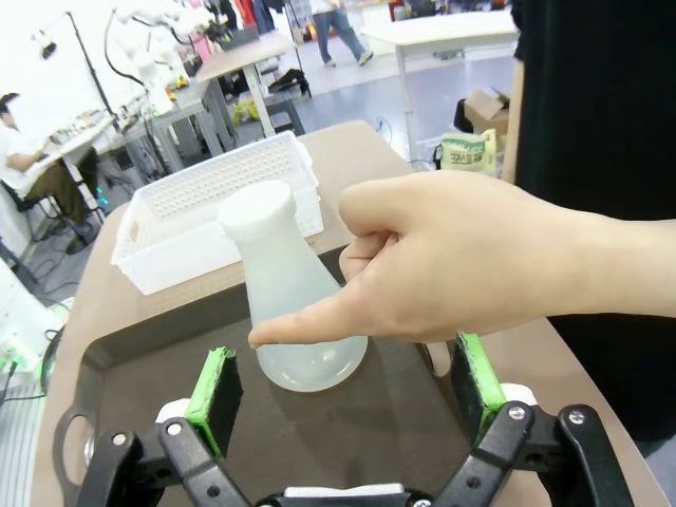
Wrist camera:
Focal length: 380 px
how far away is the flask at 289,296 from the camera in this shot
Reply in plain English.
Maybe 24.4 centimetres.
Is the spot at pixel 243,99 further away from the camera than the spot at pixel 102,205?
yes
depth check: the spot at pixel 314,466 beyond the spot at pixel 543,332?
no
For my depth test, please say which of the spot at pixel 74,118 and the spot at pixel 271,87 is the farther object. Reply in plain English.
The spot at pixel 271,87 is further.
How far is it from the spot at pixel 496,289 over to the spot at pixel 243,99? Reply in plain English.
Looks like 422.6 centimetres.
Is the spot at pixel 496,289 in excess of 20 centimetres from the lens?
no
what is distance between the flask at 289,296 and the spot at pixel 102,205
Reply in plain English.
Close to 284.3 centimetres.
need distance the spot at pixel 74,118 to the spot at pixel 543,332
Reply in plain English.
Straight line: 280.4 centimetres.
